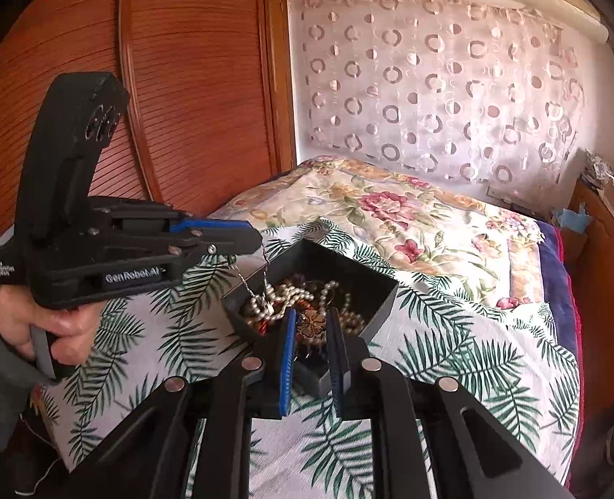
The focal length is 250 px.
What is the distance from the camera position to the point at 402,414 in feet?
0.174

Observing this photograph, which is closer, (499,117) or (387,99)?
(499,117)

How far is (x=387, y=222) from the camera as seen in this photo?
3.079 ft

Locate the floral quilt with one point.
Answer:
[394, 207]

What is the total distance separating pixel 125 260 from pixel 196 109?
3.328ft

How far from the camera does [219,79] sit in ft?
2.796

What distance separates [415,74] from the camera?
1382mm

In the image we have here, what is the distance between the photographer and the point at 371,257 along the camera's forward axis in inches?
30.00

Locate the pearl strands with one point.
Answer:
(285, 299)

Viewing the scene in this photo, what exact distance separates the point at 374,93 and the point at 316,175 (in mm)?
1062

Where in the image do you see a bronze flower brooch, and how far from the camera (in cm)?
(310, 321), 24.3 cm

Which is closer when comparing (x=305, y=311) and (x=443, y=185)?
(x=305, y=311)

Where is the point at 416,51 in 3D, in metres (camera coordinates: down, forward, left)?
(-1.444, 1.260, -0.781)

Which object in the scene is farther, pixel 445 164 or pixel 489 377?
pixel 445 164

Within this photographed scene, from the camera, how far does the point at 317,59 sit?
5.520 feet

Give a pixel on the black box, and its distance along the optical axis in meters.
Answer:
(377, 311), 0.210 meters

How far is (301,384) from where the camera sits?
207 mm

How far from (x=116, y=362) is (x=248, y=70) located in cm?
123.8

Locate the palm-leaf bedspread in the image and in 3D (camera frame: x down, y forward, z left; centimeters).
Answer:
[455,346], at (10.7, 22.8, -16.4)

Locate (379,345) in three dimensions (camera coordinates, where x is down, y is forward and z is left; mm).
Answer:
(102, 244, -76)

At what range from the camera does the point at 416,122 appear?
160.5cm

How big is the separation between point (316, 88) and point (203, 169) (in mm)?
1475
